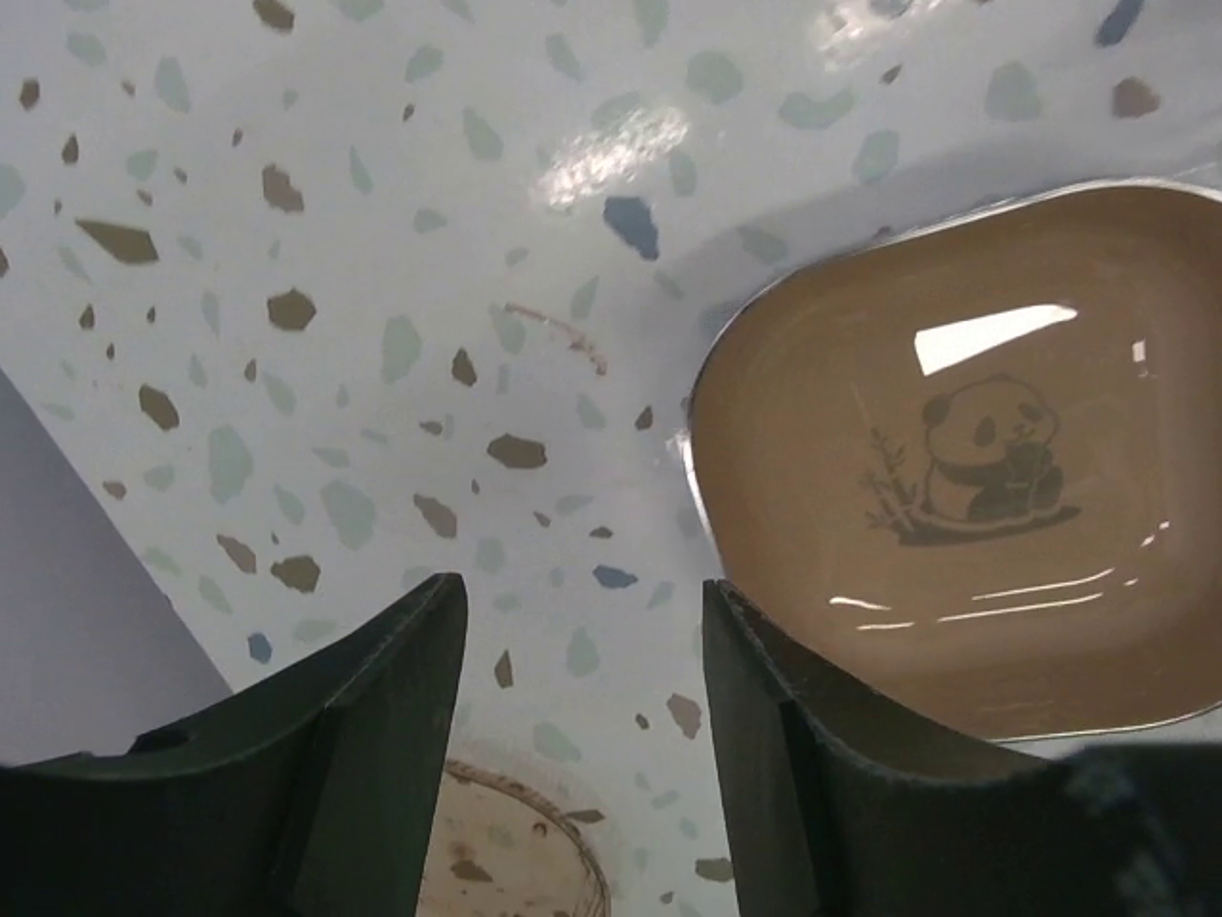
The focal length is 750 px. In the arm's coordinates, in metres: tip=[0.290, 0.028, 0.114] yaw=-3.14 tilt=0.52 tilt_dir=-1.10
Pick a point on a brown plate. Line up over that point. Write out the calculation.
Brown plate: at (974, 459)
Where the gripper would land: (673, 428)
Gap right in the picture ≈ 0.089 m
Gap up in the picture ≈ 0.001 m
Picture right, in the arm's axes = (cos(yaw), sin(yaw)) = (cos(-3.14), sin(-3.14)) = (-1.000, -0.002)
Picture up, in the arm's axes = (-sin(yaw), cos(yaw)) = (0.002, -1.000)
Move = gap right × picture right + gap up × picture up = 0.089 × (-1.000, -0.002) + 0.001 × (0.002, -1.000) = (-0.089, -0.001) m
New position = tip + move = (0.290, 0.028) + (-0.089, -0.001) = (0.201, 0.027) m
Distance to move = √((-0.089)² + (-0.001)²) = 0.089 m
Lined up already (within 0.02 m)? 0.089 ≥ 0.02, so no
